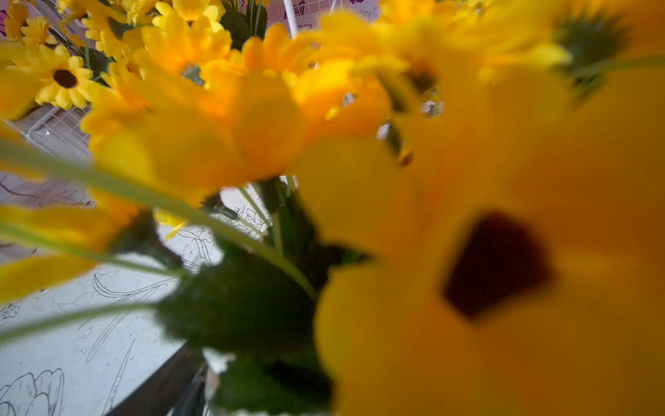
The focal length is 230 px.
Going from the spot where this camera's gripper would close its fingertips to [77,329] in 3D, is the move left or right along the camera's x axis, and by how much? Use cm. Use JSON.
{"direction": "left", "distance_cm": 21.3}

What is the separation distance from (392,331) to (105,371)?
0.249 metres

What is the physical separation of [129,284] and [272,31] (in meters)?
0.248

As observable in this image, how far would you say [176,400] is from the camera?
0.070 meters

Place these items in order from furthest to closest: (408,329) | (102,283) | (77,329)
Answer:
(102,283) → (77,329) → (408,329)

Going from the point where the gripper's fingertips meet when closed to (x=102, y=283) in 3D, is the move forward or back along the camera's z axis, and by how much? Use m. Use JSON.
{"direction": "forward", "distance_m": 0.125}

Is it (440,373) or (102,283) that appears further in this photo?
(102,283)

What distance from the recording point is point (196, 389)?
0.069 metres

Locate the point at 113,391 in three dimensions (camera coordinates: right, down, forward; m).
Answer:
(-0.152, 0.125, 0.166)

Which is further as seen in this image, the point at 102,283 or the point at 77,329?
the point at 102,283

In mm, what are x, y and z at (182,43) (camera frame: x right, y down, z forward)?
(-65, -67, 104)

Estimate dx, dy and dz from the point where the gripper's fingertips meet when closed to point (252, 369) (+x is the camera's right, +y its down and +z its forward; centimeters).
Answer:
(-1.3, -2.4, -5.5)

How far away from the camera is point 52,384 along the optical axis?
0.586ft

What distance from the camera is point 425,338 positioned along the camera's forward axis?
0.030 meters

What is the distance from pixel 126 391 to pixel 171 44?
0.693 ft

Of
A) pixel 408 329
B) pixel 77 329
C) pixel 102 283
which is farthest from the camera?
pixel 102 283

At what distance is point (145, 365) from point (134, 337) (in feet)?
0.088

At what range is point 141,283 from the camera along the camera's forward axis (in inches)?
8.27

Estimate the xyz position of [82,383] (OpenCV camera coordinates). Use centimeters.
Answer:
(-18.3, 12.5, 17.4)

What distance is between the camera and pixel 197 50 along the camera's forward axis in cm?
10.6

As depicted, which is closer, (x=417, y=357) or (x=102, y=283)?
(x=417, y=357)

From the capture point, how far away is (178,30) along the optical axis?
10.3cm

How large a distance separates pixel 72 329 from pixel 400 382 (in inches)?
11.48

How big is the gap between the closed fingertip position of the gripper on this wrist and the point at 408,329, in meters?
0.074

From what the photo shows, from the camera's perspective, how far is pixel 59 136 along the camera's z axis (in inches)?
11.64

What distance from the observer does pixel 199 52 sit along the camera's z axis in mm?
107

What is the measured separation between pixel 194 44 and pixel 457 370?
5.51 inches
